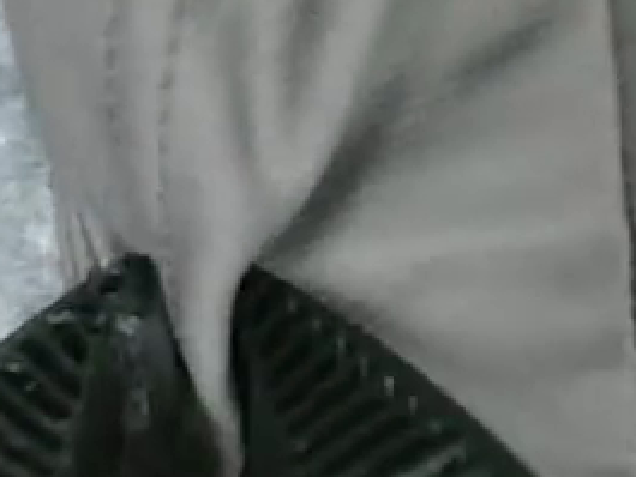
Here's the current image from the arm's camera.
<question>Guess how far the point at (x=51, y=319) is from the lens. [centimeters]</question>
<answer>~11.1 centimeters</answer>
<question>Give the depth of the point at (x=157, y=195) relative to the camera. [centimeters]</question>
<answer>~10.8 centimeters</answer>
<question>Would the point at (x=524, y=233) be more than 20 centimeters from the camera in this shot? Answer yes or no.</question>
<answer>no</answer>
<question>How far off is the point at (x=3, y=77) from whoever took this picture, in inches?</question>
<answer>~4.1 inches</answer>
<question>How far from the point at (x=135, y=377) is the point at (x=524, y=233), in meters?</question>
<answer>~0.044 meters</answer>
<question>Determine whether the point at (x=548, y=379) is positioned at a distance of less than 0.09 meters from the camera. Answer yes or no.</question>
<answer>no</answer>
